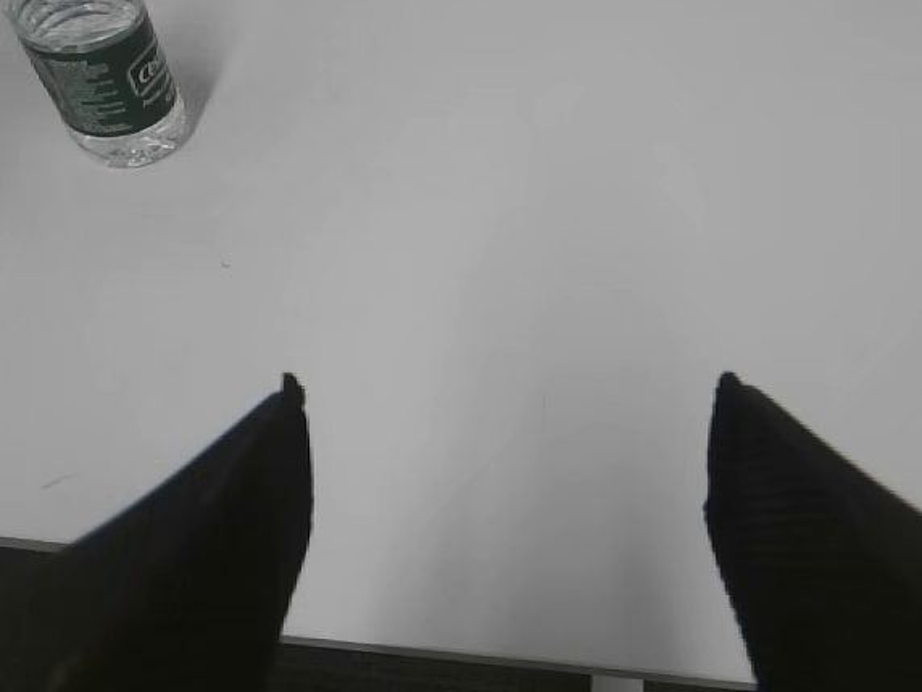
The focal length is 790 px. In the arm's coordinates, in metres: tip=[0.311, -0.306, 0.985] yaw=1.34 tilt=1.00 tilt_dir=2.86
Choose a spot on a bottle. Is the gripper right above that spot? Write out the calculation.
Bottle: at (73, 2)
Spot straight below the gripper: (461, 649)
Gap right in the image ~ -0.179 m
Gap up in the image ~ 0.251 m
Image right, in the arm's axes = (cos(yaw), sin(yaw)) = (cos(1.34), sin(1.34)) = (0.229, 0.973)
Image up, in the arm's axes = (-sin(yaw), cos(yaw)) = (-0.973, 0.229)
Move = gap right * image right + gap up * image up = -0.179 * (0.229, 0.973) + 0.251 * (-0.973, 0.229) = (-0.285, -0.117) m
Goal = tip + move = (0.311, -0.306) + (-0.285, -0.117) = (0.026, -0.423) m
Length of the move = sqrt((-0.285)**2 + (-0.117)**2) = 0.308 m
Lined up (within 0.02 m)? 0.308 >= 0.02, so no
